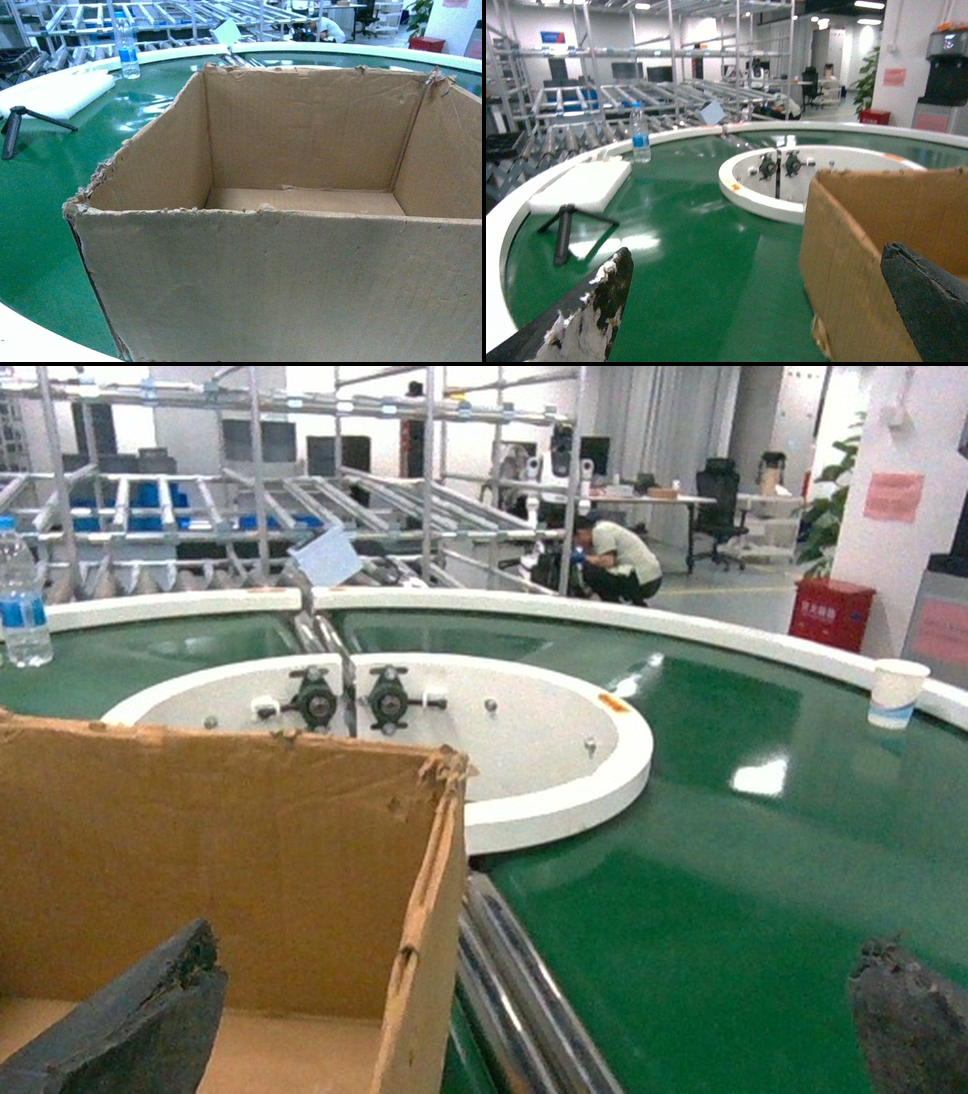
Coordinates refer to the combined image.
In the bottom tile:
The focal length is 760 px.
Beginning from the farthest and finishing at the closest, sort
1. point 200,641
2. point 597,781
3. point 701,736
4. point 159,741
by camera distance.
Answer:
point 200,641, point 701,736, point 597,781, point 159,741

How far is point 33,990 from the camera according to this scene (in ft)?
1.55

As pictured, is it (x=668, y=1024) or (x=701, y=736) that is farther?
(x=701, y=736)

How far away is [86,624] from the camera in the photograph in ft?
4.49

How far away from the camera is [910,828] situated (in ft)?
2.66

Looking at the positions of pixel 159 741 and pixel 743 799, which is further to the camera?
pixel 743 799

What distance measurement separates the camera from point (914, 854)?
2.486ft

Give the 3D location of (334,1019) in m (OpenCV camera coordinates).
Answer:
(-0.095, 0.185, 0.471)

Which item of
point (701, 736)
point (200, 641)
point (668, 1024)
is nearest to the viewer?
point (668, 1024)

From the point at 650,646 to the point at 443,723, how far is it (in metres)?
0.48

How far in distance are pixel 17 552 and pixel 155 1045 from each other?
129.4cm

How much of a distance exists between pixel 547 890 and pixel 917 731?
2.285 feet

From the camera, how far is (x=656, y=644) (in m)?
1.45

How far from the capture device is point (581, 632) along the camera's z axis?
151.1cm

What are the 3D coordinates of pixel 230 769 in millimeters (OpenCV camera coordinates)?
(-139, 22, 411)

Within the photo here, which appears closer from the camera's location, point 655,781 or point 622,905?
point 622,905

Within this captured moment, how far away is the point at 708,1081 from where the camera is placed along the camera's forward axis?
46.0cm

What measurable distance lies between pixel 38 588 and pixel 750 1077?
1197mm

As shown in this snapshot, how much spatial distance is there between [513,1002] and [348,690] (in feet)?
2.29

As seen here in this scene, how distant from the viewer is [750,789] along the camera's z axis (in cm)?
86.7

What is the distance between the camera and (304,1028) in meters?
0.46

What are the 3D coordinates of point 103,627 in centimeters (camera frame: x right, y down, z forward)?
(-69.8, -18.6, 137.9)

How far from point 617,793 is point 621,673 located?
20.46 inches
